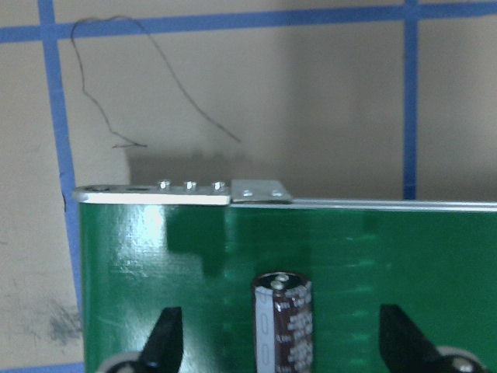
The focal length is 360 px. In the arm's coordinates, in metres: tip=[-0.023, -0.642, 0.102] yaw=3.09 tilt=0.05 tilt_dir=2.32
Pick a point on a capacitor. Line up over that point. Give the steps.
Capacitor: at (282, 293)
Where the gripper would land: (273, 295)
Gap right in the picture ≈ 0.004 m
Gap up in the picture ≈ 0.001 m
Picture right, in the arm's axes = (cos(yaw), sin(yaw)) = (cos(3.09), sin(3.09)) = (-0.999, 0.052)
Picture up, in the arm's axes = (-sin(yaw), cos(yaw)) = (-0.052, -0.999)
Move = gap right × picture right + gap up × picture up = 0.004 × (-0.999, 0.052) + 0.001 × (-0.052, -0.999) = (-0.004, -0.001) m
New position = tip + move = (-0.023, -0.642) + (-0.004, -0.001) = (-0.027, -0.643) m
Distance to move = √((-0.004)² + (-0.001)²) = 0.004 m
Lined up to begin with (within 0.02 m)? 0.004 < 0.02, so yes
